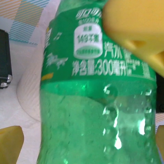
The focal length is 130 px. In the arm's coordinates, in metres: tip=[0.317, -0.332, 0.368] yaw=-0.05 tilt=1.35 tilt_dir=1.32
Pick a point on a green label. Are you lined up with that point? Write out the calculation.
Green label: pixel (97, 58)
Spot straight below the gripper: (89, 133)
Gap right in the image ≈ -0.036 m (as if seen from straight overhead; perspective puts the point's pixel right of the landing spot)
Gap up in the image ≈ 0.001 m
Image right, in the arm's axes = (cos(yaw), sin(yaw)) = (cos(-0.05), sin(-0.05)) = (0.999, -0.050)
Image up, in the arm's axes = (-sin(yaw), cos(yaw)) = (0.050, 0.999)
Move = gap right × image right + gap up × image up = -0.036 × (0.999, -0.050) + 0.001 × (0.050, 0.999) = (-0.036, 0.003) m
New position = tip + move = (0.317, -0.332) + (-0.036, 0.003) = (0.281, -0.329) m
Distance to move = √((-0.036)² + 0.003²) = 0.036 m
Lined up (within 0.02 m)? 0.036 ≥ 0.02, so no
